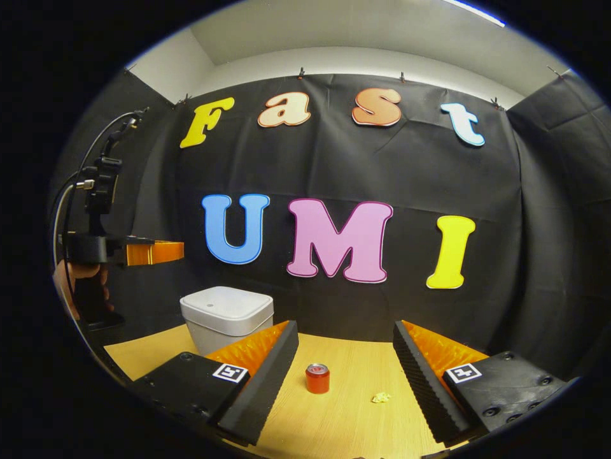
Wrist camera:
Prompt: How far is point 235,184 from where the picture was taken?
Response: 30.2 in from the camera.

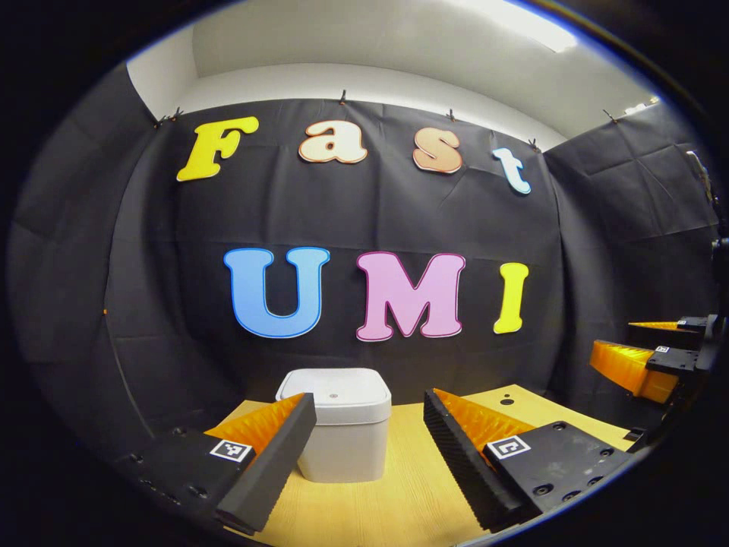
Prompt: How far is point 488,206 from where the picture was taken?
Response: 31.8 in from the camera.

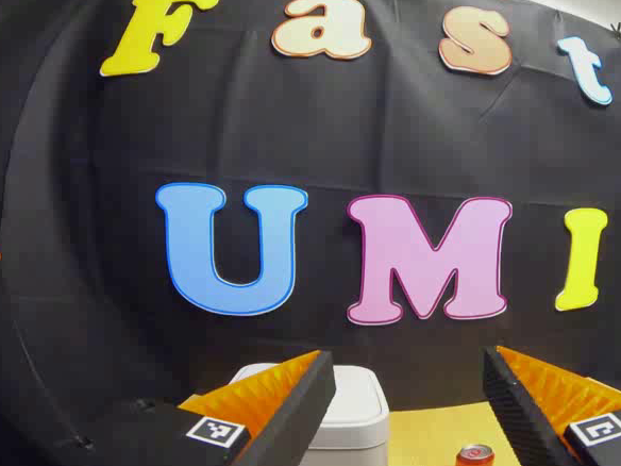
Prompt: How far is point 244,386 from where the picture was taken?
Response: 4.7 in from the camera.

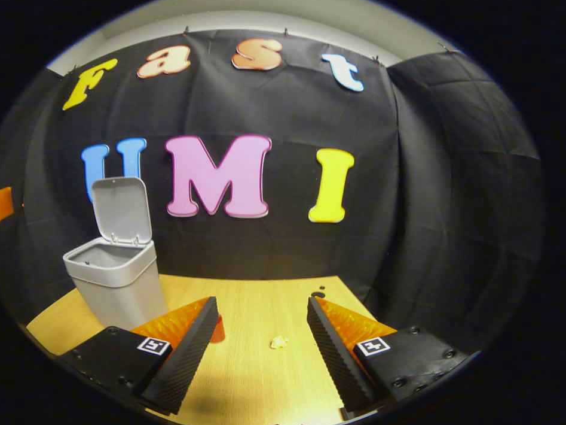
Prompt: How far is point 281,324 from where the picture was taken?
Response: 18.6 in from the camera.

